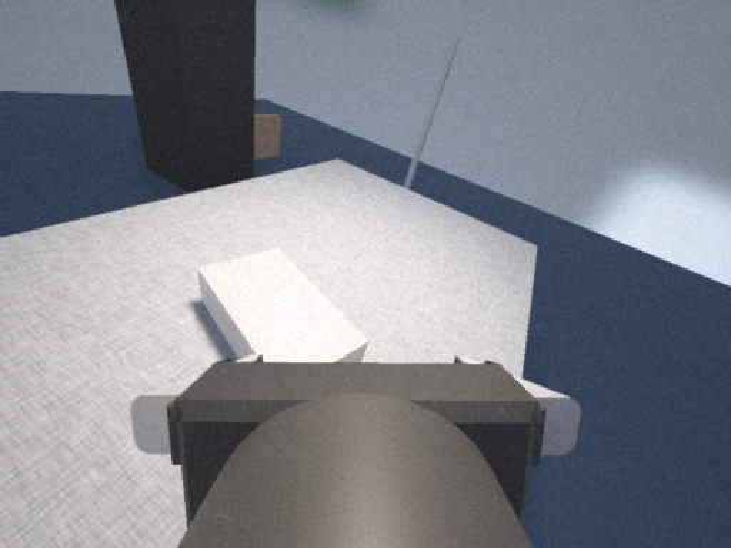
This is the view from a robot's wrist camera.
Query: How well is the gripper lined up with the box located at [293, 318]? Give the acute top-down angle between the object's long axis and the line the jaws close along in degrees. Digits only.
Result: 48
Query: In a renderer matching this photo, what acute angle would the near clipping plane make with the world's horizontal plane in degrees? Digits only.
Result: 54
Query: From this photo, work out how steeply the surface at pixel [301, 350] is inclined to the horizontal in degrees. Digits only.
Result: 0
